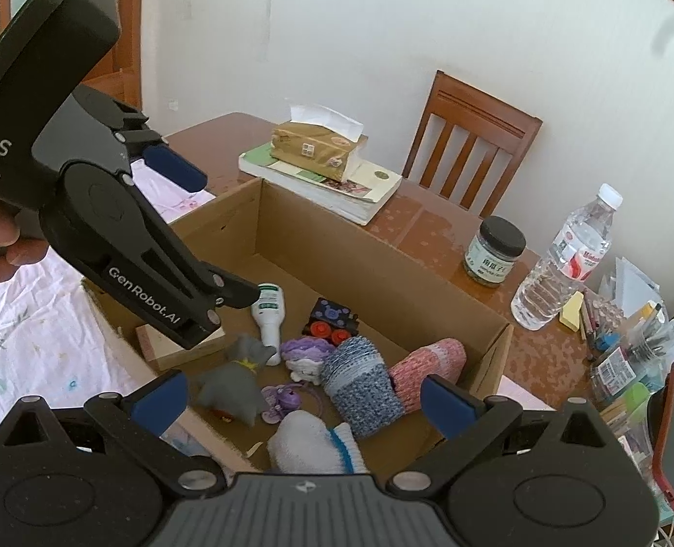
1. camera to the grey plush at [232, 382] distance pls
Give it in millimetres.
264 millimetres
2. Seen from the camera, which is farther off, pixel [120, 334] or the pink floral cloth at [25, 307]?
the pink floral cloth at [25, 307]
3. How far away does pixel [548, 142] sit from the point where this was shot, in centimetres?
99.8 centimetres
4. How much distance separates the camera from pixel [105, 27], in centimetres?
6.5 centimetres
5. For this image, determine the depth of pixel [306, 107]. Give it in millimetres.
543 millimetres
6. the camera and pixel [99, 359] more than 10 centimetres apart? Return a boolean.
true
